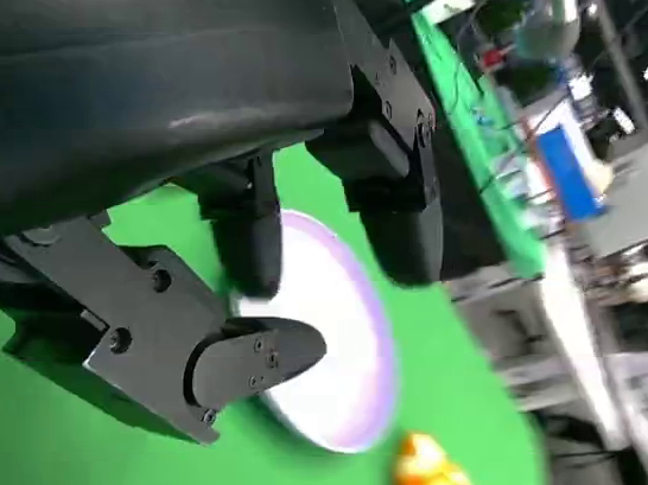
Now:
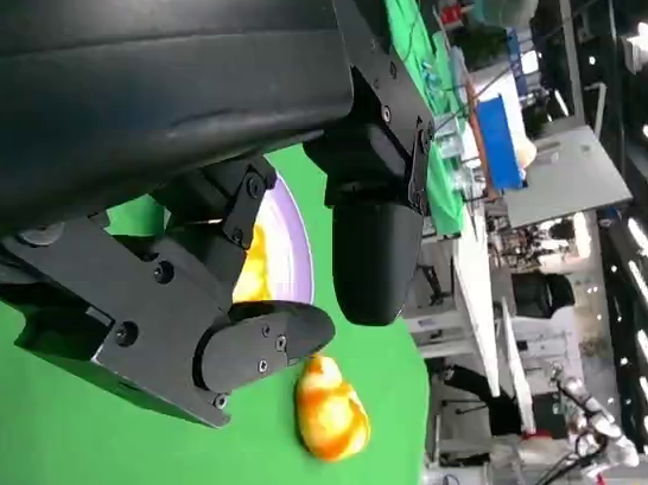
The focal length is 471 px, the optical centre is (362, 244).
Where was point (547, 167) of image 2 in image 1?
[625, 189]
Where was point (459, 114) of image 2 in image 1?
[519, 151]
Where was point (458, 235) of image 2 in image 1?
[540, 276]
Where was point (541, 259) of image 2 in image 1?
[633, 286]
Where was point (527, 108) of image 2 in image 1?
[589, 132]
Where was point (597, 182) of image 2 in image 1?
out of view
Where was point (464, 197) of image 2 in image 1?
[540, 235]
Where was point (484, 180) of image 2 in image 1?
[558, 214]
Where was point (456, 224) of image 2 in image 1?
[536, 265]
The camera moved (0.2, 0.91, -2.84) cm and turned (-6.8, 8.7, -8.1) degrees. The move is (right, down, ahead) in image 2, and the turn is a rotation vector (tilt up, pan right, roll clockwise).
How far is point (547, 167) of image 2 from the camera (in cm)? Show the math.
Same point in image 1: (625, 189)
Lens distortion: small
Corrected for the turn = (625, 189) rotated by (6.8, -8.7, 8.1) degrees = (550, 168)
Parallax in x = 550 − 547 = 3 px, too small to triangulate
Depth ≈ 148.6 cm
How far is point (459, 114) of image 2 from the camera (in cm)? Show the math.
Same point in image 1: (519, 151)
Lens distortion: small
Corrected for the turn = (519, 151) rotated by (6.8, -8.7, 8.1) degrees = (461, 114)
Parallax in x = 461 − 459 = 2 px, too small to triangulate
Depth ≈ 113.3 cm
